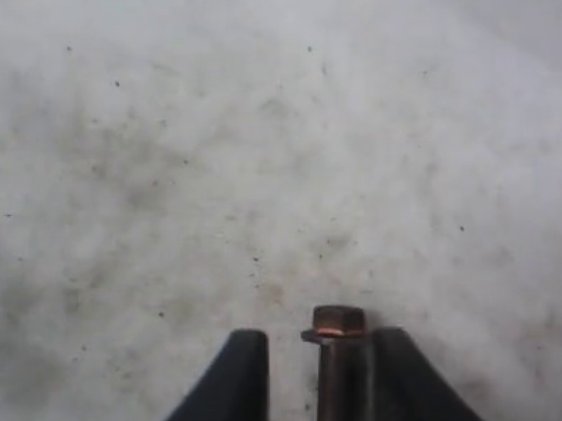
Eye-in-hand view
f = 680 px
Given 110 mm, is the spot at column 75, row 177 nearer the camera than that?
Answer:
Nope.
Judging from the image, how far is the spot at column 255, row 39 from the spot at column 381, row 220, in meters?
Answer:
0.073 m.
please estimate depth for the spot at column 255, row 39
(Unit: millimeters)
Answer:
220 mm.
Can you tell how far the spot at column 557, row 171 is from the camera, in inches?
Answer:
7.6 in.
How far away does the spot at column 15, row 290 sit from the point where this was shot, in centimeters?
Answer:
22.4 cm.
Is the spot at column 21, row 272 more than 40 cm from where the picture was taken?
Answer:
Nope.
